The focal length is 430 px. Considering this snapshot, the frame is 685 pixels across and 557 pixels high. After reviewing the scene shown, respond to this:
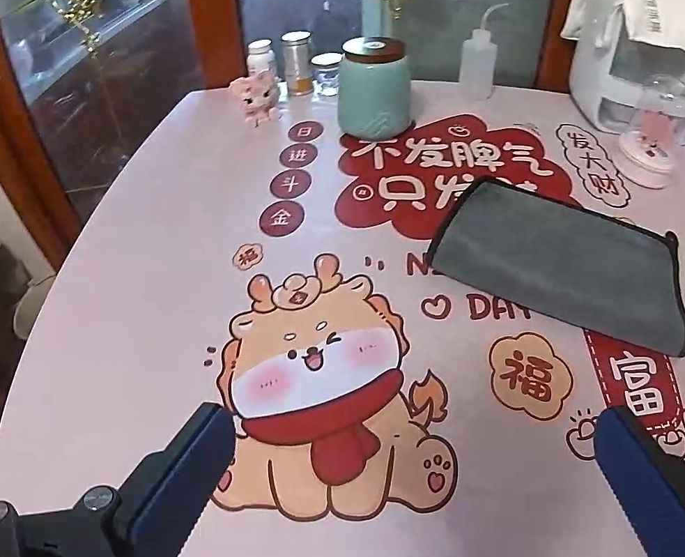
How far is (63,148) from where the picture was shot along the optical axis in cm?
103.2

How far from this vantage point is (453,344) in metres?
0.392

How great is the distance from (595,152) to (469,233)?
338 mm

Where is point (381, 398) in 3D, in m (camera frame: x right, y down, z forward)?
(0.032, 0.105, 0.364)

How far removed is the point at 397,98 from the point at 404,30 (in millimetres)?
277

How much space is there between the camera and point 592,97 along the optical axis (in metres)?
0.604

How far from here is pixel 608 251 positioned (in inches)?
17.27

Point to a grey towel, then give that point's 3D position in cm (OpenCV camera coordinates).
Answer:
(559, 268), at (23.5, -1.2, 42.5)

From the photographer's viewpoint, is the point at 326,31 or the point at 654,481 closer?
the point at 654,481

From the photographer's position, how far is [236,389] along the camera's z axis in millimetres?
381

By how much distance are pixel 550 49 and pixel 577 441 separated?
2.439 feet

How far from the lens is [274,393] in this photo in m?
0.375

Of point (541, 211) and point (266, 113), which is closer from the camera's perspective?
point (541, 211)

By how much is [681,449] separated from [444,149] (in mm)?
503

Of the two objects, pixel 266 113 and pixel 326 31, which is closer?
pixel 266 113

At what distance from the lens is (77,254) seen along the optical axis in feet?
1.715

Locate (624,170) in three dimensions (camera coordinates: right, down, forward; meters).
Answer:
(0.429, -0.173, 0.545)

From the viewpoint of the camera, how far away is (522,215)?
0.484 m
